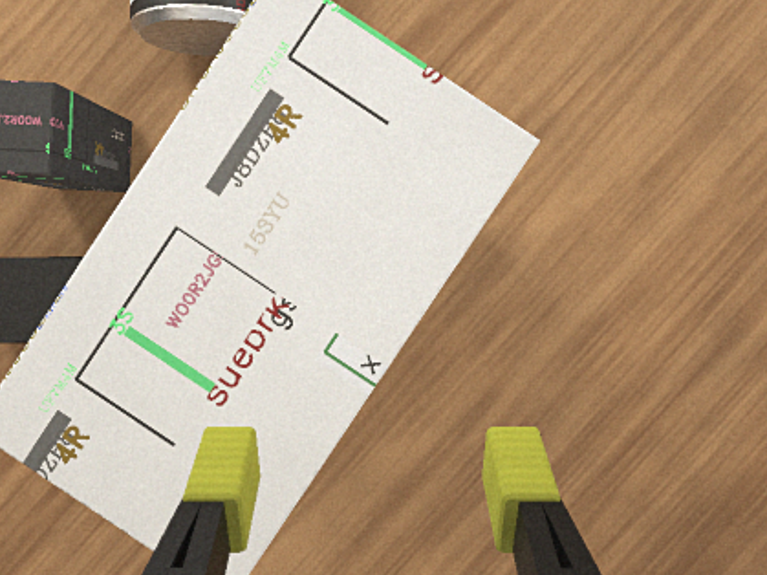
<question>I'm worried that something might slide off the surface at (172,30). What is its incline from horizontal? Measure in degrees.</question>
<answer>90°</answer>
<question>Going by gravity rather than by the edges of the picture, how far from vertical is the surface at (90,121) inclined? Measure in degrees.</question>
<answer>0°</answer>
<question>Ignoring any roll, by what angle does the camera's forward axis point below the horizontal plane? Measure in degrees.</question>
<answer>86°</answer>
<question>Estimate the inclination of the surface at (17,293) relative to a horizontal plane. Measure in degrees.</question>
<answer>0°</answer>
